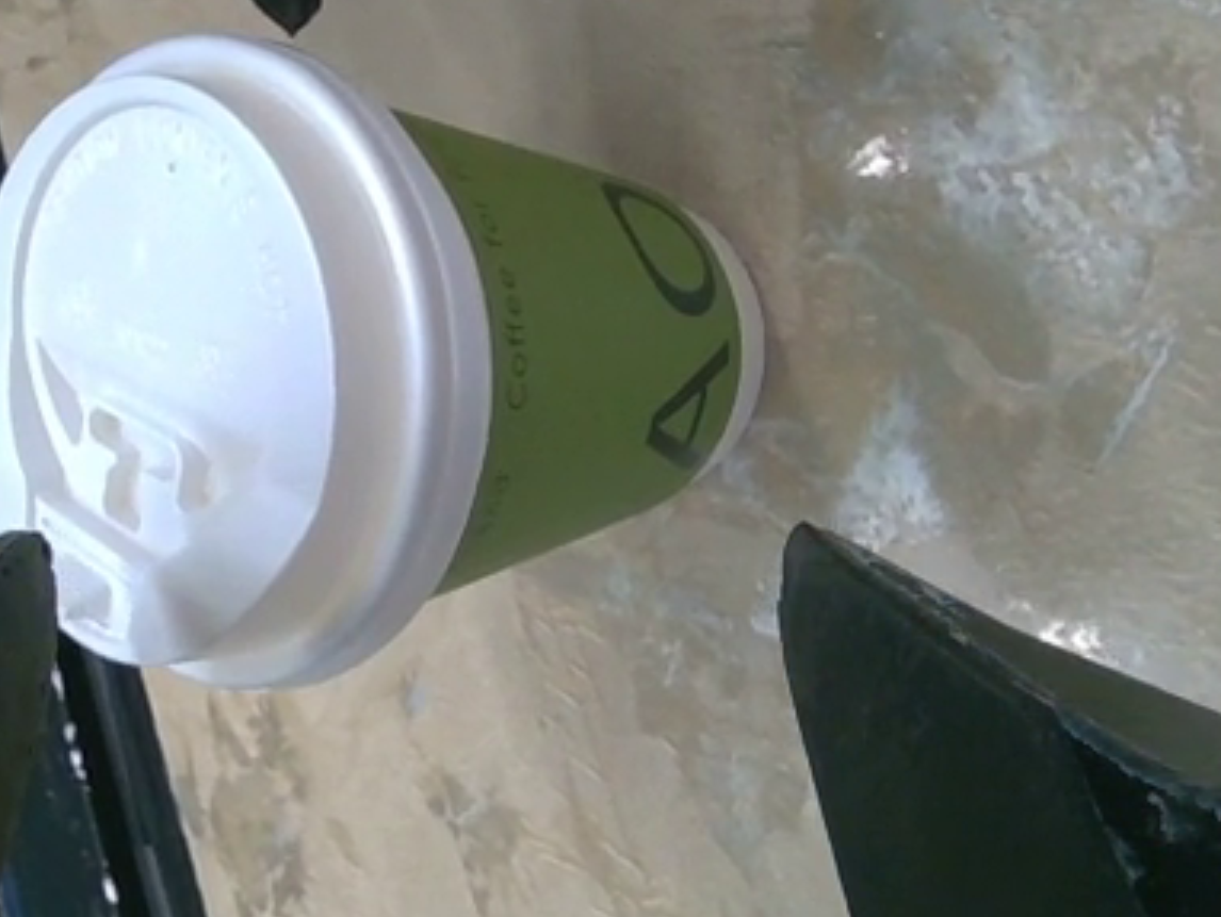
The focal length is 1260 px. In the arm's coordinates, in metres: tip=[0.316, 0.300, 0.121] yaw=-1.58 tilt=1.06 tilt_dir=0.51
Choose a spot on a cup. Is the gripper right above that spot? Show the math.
Cup: pixel (324, 356)
Where the gripper would land: (412, 557)
Error right in the image ≈ -0.003 m
Error up in the image ≈ 0.024 m
Image right, in the arm's axes = (cos(yaw), sin(yaw)) = (cos(-1.58), sin(-1.58)) = (-0.009, -1.000)
Image up, in the arm's axes = (-sin(yaw), cos(yaw)) = (1.000, -0.009)
Move = error right × image right + error up × image up = -0.003 × (-0.009, -1.000) + 0.024 × (1.000, -0.009) = (0.024, 0.003) m
New position = tip + move = (0.316, 0.300) + (0.024, 0.003) = (0.340, 0.303) m
Length of the move = √(0.024² + 0.003²) = 0.024 m
Lined up (within 0.02 m)? 0.024 ≥ 0.02, so no
